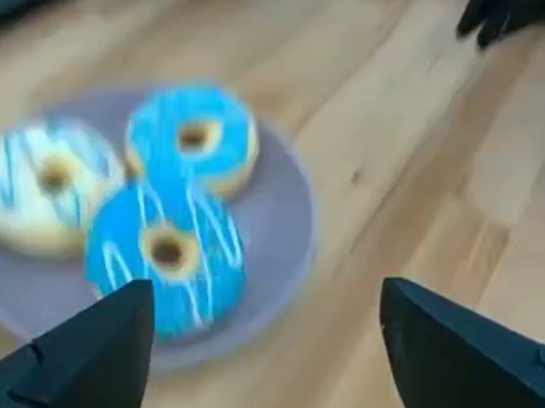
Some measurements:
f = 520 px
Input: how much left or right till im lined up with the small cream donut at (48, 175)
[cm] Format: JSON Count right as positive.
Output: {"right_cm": -10.9}
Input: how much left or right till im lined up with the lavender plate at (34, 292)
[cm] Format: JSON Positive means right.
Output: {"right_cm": -11.1}
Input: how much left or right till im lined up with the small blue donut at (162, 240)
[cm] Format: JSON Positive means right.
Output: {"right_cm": -4.2}
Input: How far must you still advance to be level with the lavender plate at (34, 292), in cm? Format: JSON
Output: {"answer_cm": 14.7}
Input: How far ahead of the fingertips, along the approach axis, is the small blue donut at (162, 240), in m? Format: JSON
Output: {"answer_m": 0.149}
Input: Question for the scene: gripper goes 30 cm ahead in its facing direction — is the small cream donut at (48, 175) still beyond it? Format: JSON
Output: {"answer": false}
